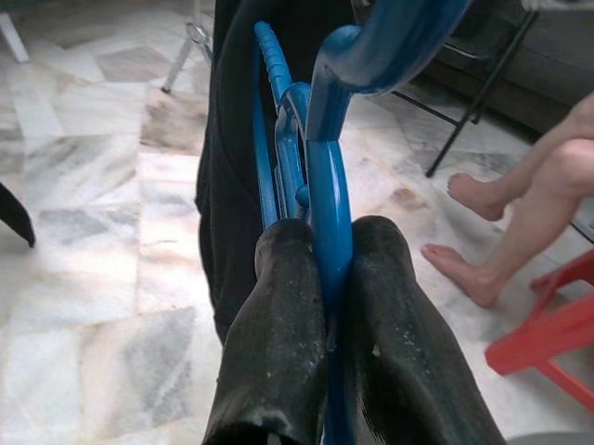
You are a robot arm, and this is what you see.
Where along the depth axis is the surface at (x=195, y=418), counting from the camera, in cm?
roughly 70.5 centimetres
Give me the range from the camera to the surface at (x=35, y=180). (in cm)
roughly 105.0 centimetres
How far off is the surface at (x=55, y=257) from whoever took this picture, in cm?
roughly 90.2 centimetres
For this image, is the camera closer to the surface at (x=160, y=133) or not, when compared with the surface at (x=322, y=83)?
no
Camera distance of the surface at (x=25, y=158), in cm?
roughly 109.8 centimetres
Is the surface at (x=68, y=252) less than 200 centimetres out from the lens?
yes
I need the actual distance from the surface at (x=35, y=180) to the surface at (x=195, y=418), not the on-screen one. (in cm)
roughly 82.6 centimetres
